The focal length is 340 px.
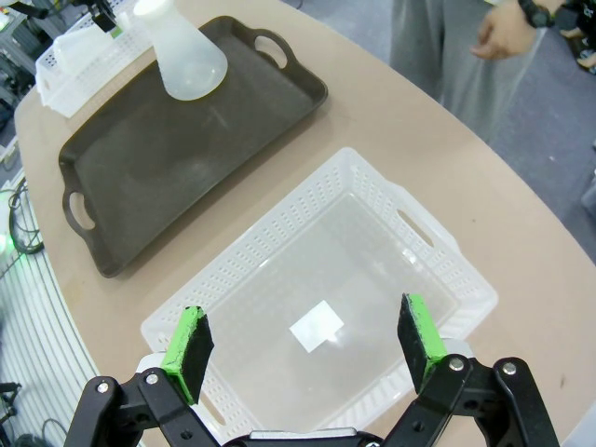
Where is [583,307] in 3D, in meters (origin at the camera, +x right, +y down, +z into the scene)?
(0.362, 0.097, 0.309)

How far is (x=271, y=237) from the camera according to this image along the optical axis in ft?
1.185

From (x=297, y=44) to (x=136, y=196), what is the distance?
1.120 ft

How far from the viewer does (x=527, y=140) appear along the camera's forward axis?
130.2 cm

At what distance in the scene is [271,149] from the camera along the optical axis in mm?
434

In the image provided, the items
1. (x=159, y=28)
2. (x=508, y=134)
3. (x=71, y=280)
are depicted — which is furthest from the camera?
(x=508, y=134)

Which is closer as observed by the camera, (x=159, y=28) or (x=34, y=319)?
(x=159, y=28)

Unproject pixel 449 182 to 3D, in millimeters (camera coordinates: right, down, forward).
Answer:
(185, -61, 384)

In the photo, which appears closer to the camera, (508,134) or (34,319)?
(34,319)

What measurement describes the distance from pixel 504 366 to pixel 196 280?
29.4 cm

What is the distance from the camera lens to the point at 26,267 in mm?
631

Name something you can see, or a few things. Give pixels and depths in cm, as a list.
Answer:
- small white label (317, 326): 36.3 cm
- tray (169, 150): 45.8 cm

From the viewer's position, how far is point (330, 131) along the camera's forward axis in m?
0.428

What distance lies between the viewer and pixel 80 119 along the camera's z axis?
1.720 ft

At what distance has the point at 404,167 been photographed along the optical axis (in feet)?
1.306

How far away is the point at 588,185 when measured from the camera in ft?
3.898

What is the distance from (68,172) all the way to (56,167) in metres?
0.076

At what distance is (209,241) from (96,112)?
1.066 ft
